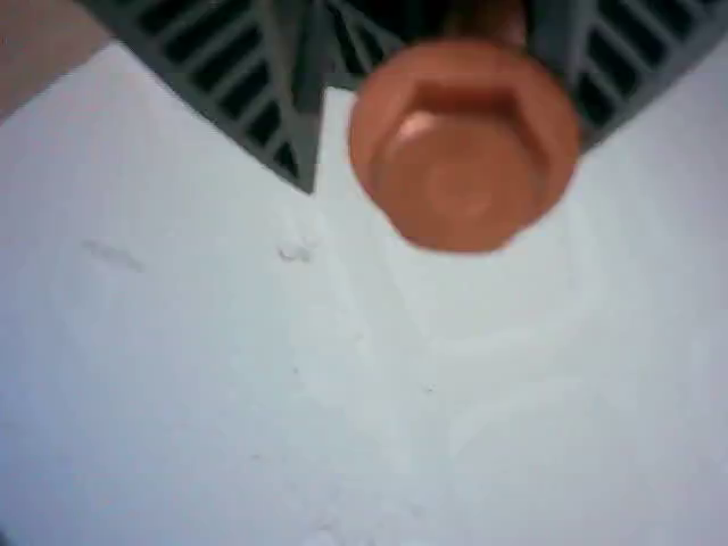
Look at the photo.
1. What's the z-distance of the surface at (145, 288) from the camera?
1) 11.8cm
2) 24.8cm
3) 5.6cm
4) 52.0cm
2) 24.8cm
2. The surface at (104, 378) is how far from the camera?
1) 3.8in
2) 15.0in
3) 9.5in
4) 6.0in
3) 9.5in
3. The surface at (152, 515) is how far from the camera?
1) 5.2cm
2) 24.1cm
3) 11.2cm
2) 24.1cm
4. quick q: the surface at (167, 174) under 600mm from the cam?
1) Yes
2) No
1) Yes
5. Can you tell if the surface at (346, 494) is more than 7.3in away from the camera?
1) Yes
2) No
1) Yes
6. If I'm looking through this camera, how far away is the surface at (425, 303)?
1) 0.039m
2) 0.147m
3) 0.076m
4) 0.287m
4) 0.287m
